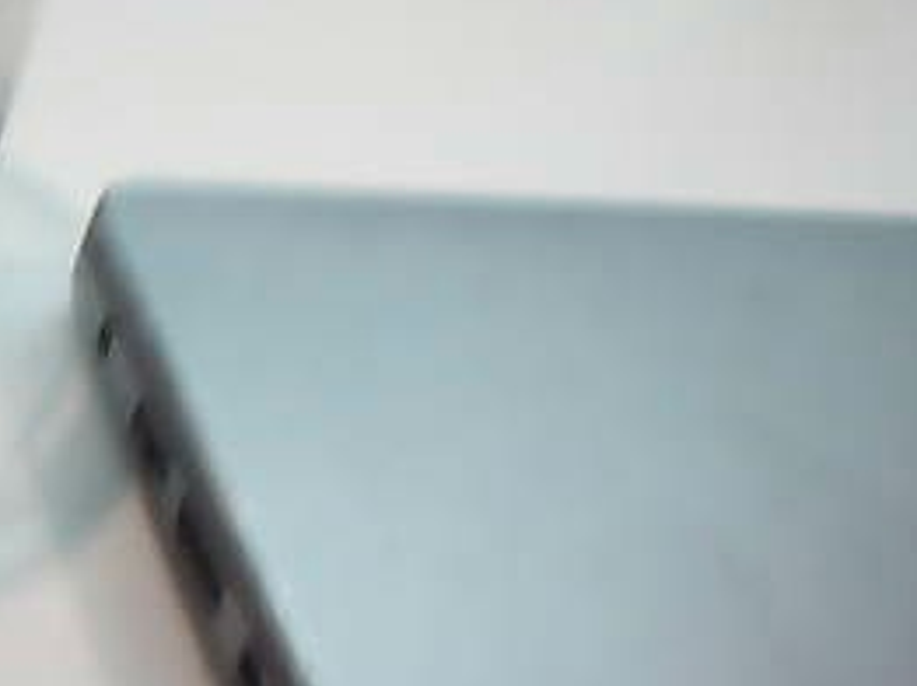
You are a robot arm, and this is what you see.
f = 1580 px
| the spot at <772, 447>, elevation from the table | 20 millimetres |
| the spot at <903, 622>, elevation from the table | 20 millimetres |
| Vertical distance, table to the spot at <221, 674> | 0 millimetres |
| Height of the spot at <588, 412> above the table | 21 millimetres |
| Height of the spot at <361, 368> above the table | 21 millimetres |
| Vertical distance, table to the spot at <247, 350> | 21 millimetres |
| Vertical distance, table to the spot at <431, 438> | 21 millimetres |
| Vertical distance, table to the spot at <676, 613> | 20 millimetres |
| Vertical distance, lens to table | 162 millimetres |
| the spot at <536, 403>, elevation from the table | 21 millimetres |
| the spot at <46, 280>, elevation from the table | 0 millimetres |
